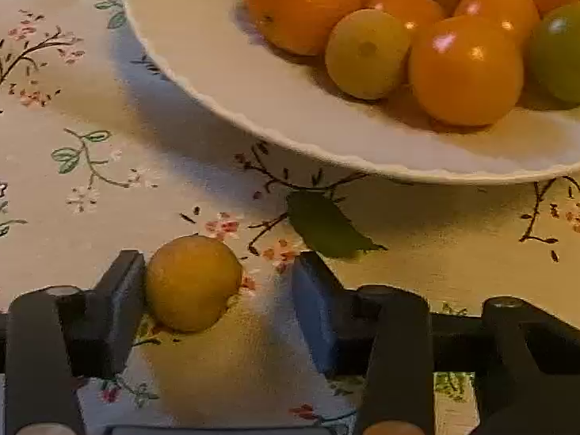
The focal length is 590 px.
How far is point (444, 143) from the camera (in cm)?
14.6
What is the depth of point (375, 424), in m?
0.058
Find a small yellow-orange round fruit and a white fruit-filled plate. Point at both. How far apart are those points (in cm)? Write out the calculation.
Small yellow-orange round fruit: at (194, 283), depth ~ 14.5 cm
White fruit-filled plate: at (192, 75), depth ~ 16.1 cm
Gap across the image ~ 5.3 cm
Depth gap = 16.1 - 14.5 = 1.6 cm
Distance = sqrt(gap across the image**2 + depth gap**2) = sqrt(5.3**2 + 1.6**2) = 5.5 cm
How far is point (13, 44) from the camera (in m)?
0.219
